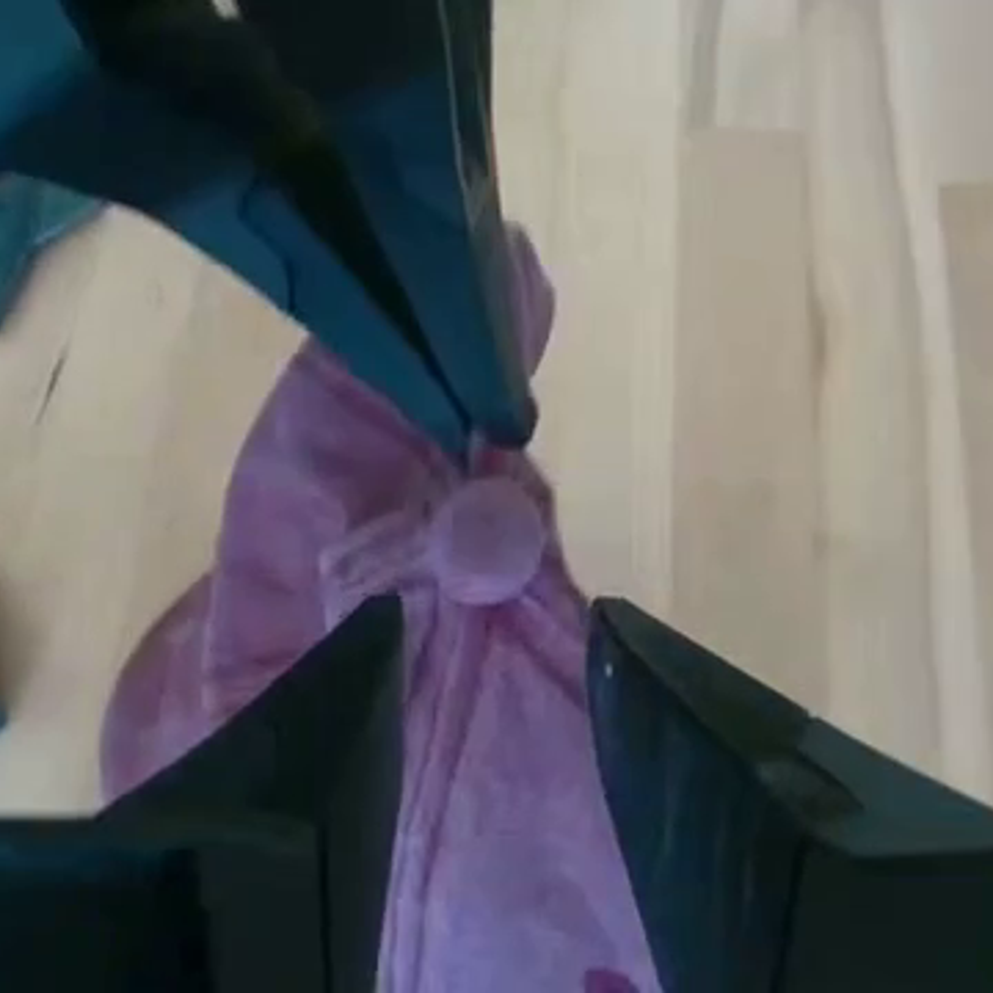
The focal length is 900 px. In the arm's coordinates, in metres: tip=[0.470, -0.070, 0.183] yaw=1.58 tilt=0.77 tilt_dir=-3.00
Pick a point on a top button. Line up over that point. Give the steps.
Top button: at (486, 539)
Where the gripper would land: (518, 792)
Gap right in the picture ≈ -0.001 m
Gap up in the picture ≈ 0.019 m
Picture right, in the arm's axes = (cos(yaw), sin(yaw)) = (cos(1.58), sin(1.58)) = (-0.009, 1.000)
Picture up, in the arm's axes = (-sin(yaw), cos(yaw)) = (-1.000, -0.009)
Move = gap right × picture right + gap up × picture up = -0.001 × (-0.009, 1.000) + 0.019 × (-1.000, -0.009) = (-0.019, -0.001) m
Goal = tip + move = (0.470, -0.070) + (-0.019, -0.001) = (0.451, -0.071) m
Distance to move = √((-0.019)² + (-0.001)²) = 0.019 m
Already lined up (within 0.02 m)? 0.019 < 0.02, so yes
